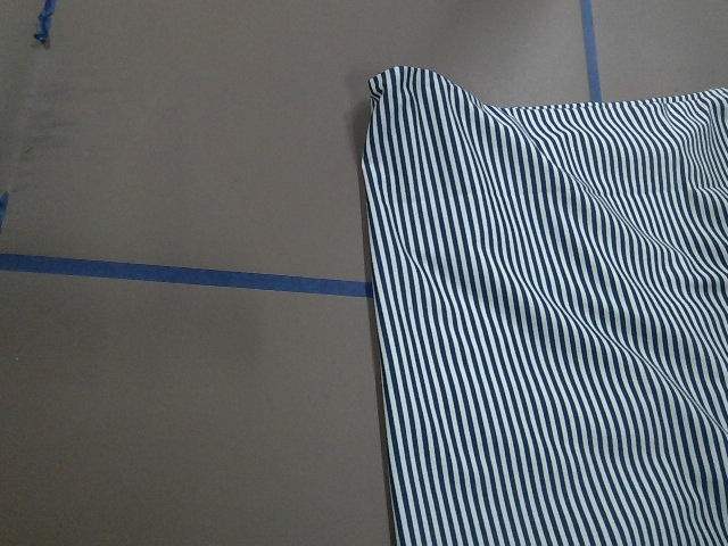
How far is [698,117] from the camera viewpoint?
0.41 m

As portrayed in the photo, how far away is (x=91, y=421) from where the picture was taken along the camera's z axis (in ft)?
0.95

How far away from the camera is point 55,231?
1.028 feet

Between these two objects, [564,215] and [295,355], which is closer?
[295,355]

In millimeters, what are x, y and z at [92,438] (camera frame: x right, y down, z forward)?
(-148, 89, 288)

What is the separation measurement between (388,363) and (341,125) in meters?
0.17

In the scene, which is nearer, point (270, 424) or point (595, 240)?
point (270, 424)

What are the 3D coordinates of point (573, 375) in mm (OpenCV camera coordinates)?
(135, 64, 341)

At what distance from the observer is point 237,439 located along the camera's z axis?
11.81 inches

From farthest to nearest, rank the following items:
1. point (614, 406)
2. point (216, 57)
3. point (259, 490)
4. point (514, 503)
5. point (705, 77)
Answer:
1. point (705, 77)
2. point (216, 57)
3. point (614, 406)
4. point (514, 503)
5. point (259, 490)

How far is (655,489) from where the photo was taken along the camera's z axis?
322 mm

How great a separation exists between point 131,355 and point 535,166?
0.29 meters

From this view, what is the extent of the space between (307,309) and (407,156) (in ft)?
0.41

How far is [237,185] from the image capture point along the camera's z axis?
33.9cm

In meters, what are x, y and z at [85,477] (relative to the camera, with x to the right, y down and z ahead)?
(-0.149, 0.108, 0.283)

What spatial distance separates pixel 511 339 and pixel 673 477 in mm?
133

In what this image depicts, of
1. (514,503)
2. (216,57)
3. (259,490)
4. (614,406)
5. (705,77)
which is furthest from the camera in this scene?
(705,77)

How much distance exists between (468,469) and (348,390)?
0.280 ft

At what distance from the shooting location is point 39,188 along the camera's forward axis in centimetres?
31.8

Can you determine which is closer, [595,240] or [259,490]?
[259,490]

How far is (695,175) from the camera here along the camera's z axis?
397mm

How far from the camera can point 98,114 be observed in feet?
1.10

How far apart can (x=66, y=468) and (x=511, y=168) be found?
327mm
